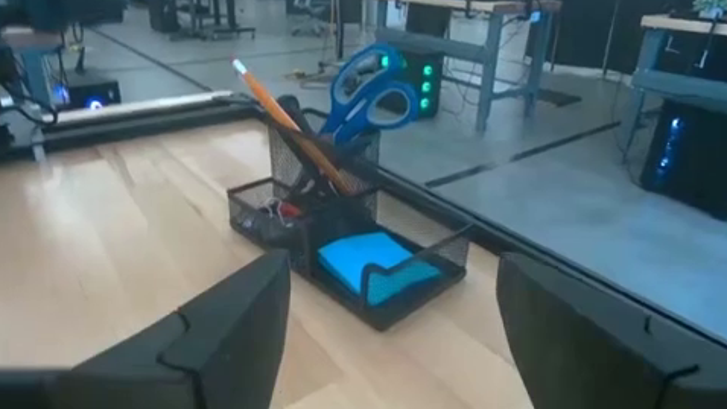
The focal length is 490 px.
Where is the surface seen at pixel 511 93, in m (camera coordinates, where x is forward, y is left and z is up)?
(4.017, -1.198, 0.900)

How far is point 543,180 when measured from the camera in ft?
9.468

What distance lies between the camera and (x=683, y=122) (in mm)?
2774

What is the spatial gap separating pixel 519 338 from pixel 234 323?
0.055 m

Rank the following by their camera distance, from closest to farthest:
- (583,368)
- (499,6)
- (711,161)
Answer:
(583,368)
(711,161)
(499,6)

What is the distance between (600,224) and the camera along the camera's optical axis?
2.380 m

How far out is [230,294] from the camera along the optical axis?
8.1cm

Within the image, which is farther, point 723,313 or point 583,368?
point 723,313

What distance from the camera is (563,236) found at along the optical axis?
2.261m

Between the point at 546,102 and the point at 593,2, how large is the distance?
3.328 feet

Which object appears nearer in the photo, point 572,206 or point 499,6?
point 572,206

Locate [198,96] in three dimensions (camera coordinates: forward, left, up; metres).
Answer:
(0.863, 0.292, 0.191)

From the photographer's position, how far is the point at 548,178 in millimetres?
2887

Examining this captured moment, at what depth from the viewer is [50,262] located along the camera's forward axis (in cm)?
41.9

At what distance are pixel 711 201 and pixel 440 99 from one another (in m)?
2.035

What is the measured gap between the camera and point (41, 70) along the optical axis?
5.659 ft

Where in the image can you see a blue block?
(364, 260)

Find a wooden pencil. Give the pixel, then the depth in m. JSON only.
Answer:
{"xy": [283, 117], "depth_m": 0.454}

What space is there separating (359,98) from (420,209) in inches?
5.53
